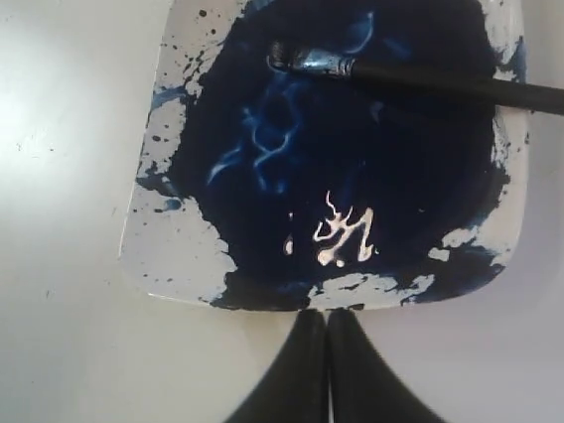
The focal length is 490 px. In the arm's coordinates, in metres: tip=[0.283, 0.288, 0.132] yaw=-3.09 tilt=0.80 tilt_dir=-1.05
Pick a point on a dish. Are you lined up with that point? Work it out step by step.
Dish: at (158, 249)
Going straight down, the gripper lands at: (428, 372)
Offset right in the picture ~ -0.166 m
Offset up in the picture ~ 0.075 m
Picture right, in the arm's axes = (cos(yaw), sin(yaw)) = (cos(-3.09), sin(-3.09)) = (-0.999, -0.052)
Picture up, in the arm's axes = (-sin(yaw), cos(yaw)) = (0.052, -0.999)
Move = offset right * picture right + offset up * picture up = -0.166 * (-0.999, -0.052) + 0.075 * (0.052, -0.999) = (0.170, -0.066) m
Target = tip + move = (0.283, 0.288) + (0.170, -0.066) = (0.453, 0.222) m
Distance to move = sqrt(0.170**2 + (-0.066)**2) = 0.182 m
Lined up (within 0.02 m)? 0.182 >= 0.02, so no
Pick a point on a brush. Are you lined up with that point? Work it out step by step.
Brush: at (448, 87)
Going straight down, the gripper lands at: (428, 372)
Offset right in the picture ~ 0.022 m
Offset up in the picture ~ 0.143 m
Picture right, in the arm's axes = (cos(yaw), sin(yaw)) = (cos(-3.09), sin(-3.09)) = (-0.999, -0.052)
Picture up, in the arm's axes = (-sin(yaw), cos(yaw)) = (0.052, -0.999)
Move = offset right * picture right + offset up * picture up = 0.022 * (-0.999, -0.052) + 0.143 * (0.052, -0.999) = (-0.015, -0.144) m
Target = tip + move = (0.283, 0.288) + (-0.015, -0.144) = (0.268, 0.144) m
Distance to move = sqrt((-0.015)**2 + (-0.144)**2) = 0.145 m
Lined up (within 0.02 m)? 0.145 >= 0.02, so no
